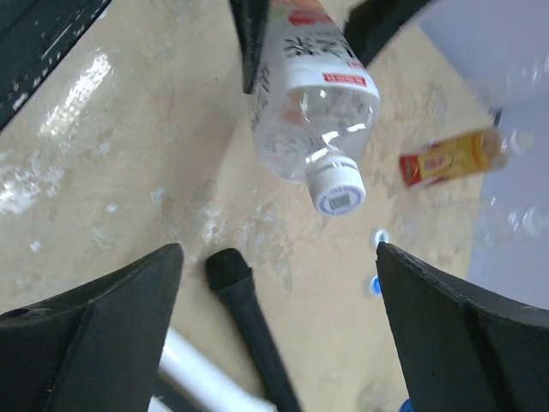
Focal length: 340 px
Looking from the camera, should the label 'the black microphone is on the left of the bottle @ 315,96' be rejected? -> no
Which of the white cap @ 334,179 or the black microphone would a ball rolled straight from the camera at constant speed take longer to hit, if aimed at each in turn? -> the black microphone
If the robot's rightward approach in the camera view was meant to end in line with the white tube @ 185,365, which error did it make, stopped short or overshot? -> overshot
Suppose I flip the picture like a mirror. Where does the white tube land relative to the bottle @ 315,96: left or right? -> right
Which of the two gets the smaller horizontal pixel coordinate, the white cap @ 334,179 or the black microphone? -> the black microphone
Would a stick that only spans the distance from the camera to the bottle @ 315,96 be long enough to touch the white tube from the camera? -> no
